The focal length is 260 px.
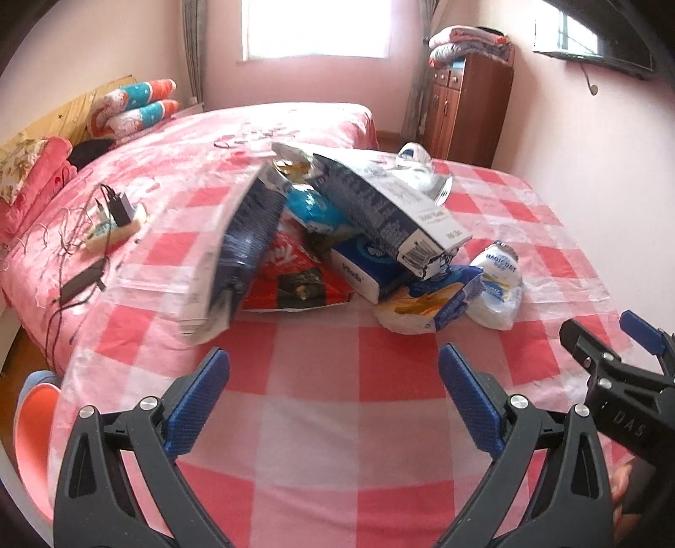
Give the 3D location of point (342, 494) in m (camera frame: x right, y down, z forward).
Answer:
(0.005, 0.123, 0.107)

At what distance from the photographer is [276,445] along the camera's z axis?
0.13 m

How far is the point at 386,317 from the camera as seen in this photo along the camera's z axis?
179mm

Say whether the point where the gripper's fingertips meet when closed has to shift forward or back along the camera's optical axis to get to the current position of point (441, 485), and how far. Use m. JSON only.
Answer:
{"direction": "back", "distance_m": 0.025}

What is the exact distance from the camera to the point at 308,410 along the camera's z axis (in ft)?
0.47

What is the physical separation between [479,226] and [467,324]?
0.16 m

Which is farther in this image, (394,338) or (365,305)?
(365,305)

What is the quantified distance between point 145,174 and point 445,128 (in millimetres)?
1670

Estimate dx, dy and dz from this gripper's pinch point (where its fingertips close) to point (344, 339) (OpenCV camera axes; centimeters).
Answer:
(0.8, 1.0, 4.9)

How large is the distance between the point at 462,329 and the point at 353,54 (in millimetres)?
2621

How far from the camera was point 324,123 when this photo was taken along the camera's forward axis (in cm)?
92.6

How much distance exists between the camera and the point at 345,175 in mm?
184

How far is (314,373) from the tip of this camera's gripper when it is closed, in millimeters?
45

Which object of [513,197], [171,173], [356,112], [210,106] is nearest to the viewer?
[513,197]

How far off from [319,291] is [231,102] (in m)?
2.94

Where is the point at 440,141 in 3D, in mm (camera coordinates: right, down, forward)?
(732, -918, 1502)

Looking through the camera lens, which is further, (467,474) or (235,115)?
(235,115)

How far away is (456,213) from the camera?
0.30 metres

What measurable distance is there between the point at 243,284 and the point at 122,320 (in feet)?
0.50

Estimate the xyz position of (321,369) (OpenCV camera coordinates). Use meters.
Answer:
(-0.008, 0.063, 0.164)

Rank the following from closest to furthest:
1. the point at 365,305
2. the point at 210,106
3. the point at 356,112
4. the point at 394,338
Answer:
1. the point at 394,338
2. the point at 365,305
3. the point at 356,112
4. the point at 210,106

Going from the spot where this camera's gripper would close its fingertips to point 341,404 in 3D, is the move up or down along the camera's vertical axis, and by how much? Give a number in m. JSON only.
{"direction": "down", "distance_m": 0.046}

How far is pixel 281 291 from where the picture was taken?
0.622 feet

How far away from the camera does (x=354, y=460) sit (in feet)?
0.40

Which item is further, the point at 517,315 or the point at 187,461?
the point at 517,315

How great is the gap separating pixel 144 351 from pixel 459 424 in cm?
24.0

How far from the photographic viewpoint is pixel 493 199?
335mm
